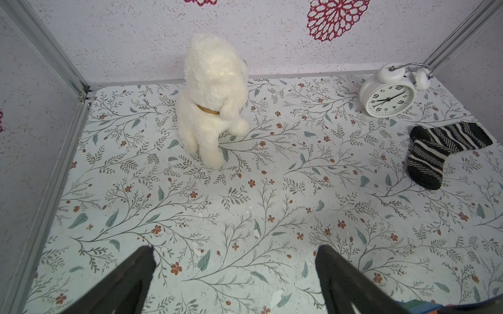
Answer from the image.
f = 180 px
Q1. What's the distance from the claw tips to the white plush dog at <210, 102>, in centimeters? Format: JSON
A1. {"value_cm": 23.7}

